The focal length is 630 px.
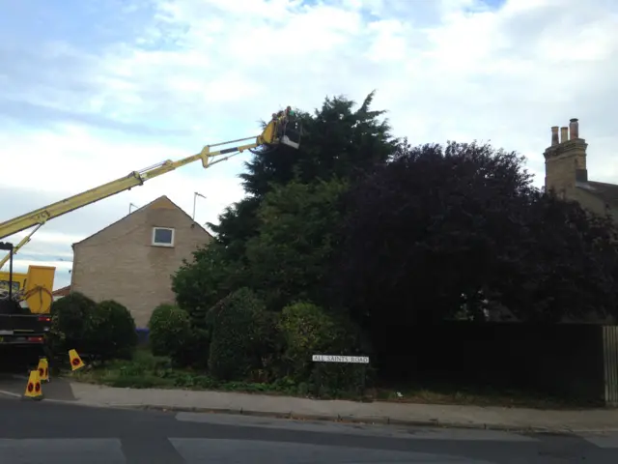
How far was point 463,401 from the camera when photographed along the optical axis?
13.9 metres

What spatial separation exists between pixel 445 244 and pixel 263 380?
5.54 meters

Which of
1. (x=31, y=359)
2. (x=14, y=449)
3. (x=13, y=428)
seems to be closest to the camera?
(x=14, y=449)

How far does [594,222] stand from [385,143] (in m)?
8.76

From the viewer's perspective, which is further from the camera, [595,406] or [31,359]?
[31,359]

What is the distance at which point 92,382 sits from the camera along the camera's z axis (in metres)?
14.9

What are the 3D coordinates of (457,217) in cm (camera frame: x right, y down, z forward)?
(308, -31, 1307)

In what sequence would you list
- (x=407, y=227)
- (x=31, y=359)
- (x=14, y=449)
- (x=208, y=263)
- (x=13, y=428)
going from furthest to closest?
(x=208, y=263)
(x=31, y=359)
(x=407, y=227)
(x=13, y=428)
(x=14, y=449)

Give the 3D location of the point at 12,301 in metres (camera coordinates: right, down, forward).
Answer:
(-7.60, 1.77, 16.12)

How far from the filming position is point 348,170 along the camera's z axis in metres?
20.8

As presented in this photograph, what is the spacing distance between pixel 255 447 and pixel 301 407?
155 inches

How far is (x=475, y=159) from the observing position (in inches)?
574

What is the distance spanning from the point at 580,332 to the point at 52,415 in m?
11.8

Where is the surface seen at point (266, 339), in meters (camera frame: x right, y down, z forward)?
(-1.04, 2.62, 15.30)

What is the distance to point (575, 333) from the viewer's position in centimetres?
1539

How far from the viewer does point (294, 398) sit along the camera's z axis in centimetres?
1342

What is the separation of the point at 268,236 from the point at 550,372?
27.3ft

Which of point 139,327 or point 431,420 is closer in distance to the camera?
point 431,420

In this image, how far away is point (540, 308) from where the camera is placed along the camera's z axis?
1391 cm

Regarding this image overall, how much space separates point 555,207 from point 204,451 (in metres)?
10.00

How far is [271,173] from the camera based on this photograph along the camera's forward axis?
2328cm

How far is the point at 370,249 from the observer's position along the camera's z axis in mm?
14242

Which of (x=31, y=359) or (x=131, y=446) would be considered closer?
(x=131, y=446)
